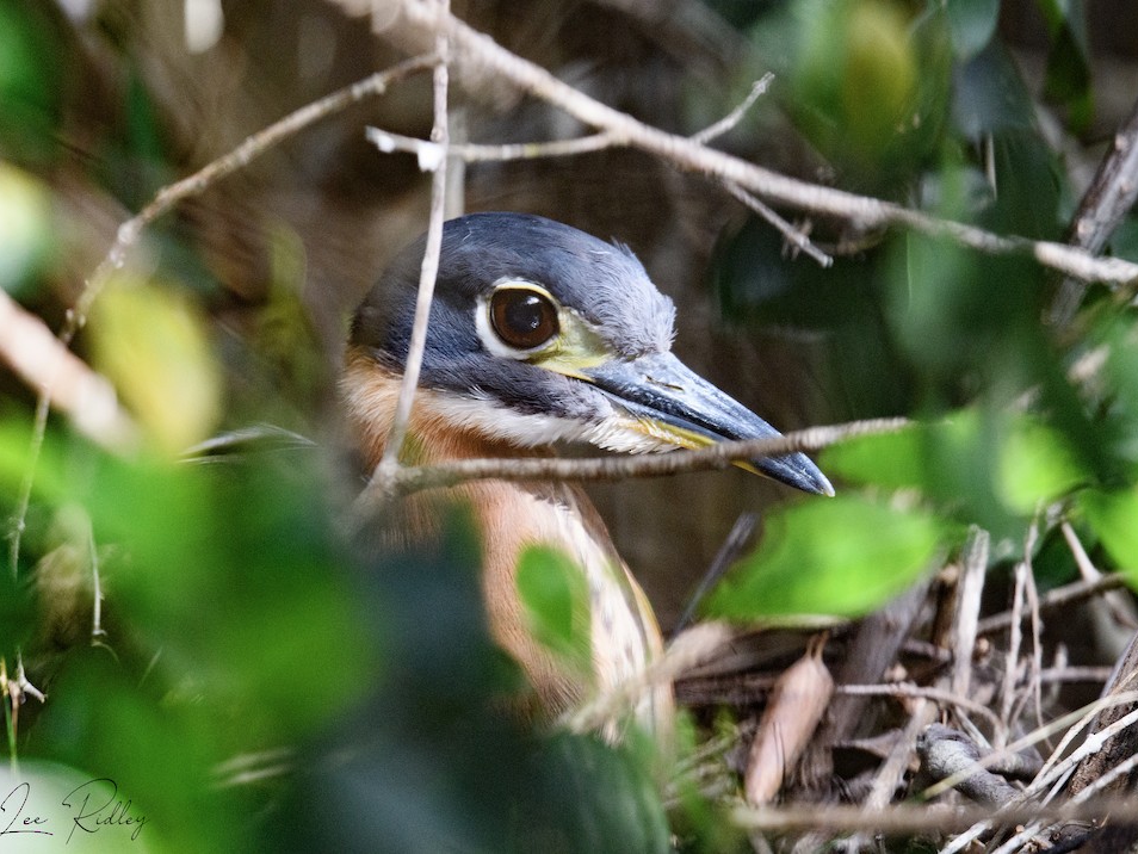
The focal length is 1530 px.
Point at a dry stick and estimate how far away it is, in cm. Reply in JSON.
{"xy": [160, 210], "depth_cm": 34.6}
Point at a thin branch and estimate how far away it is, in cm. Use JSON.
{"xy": [642, 460], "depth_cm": 28.7}
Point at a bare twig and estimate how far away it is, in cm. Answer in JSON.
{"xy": [427, 284], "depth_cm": 32.2}
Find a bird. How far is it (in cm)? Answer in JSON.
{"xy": [532, 396], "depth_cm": 41.1}
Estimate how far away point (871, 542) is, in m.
0.25
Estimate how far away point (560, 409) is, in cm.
40.8
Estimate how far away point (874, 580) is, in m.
0.25
